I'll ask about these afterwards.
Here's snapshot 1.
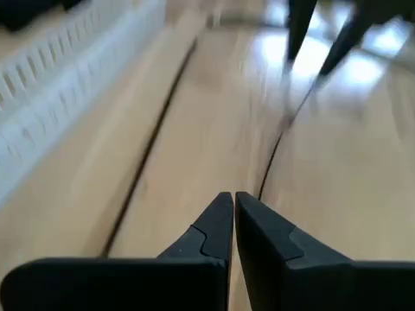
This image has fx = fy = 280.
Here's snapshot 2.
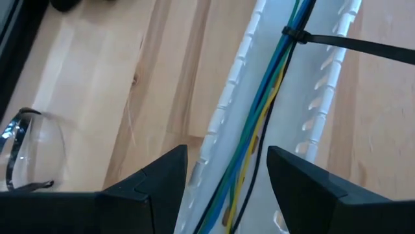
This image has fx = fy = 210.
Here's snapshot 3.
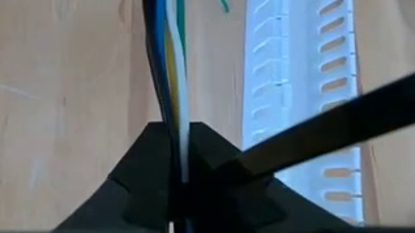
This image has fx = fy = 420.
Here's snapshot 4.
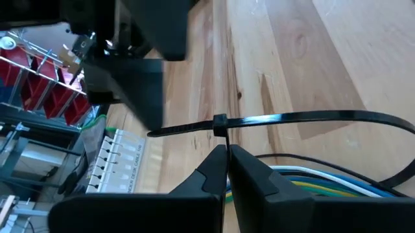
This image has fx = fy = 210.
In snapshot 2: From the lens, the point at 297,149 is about one hundred forty-one millimetres away.
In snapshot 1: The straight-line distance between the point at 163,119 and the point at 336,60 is one hundred sixty-five millimetres.
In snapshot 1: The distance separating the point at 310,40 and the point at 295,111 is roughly one hundred sixty-five millimetres.
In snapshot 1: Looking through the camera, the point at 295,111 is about three hundred forty-two millimetres away.
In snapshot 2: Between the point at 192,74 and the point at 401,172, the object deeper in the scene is the point at 192,74.
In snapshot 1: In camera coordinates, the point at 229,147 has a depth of two hundred eighty-four millimetres.
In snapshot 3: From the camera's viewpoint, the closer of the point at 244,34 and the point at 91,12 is the point at 91,12.
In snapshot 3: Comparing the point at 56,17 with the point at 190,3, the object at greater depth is the point at 190,3.
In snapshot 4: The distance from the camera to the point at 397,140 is one hundred seventeen millimetres.
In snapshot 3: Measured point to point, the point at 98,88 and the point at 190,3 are ninety-one millimetres apart.
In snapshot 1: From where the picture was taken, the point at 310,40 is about four hundred thirty-six millimetres away.
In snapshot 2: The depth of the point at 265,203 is one hundred forty-one millimetres.
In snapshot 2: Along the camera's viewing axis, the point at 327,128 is one hundred forty-three millimetres out.
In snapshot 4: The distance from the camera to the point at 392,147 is one hundred eighteen millimetres.
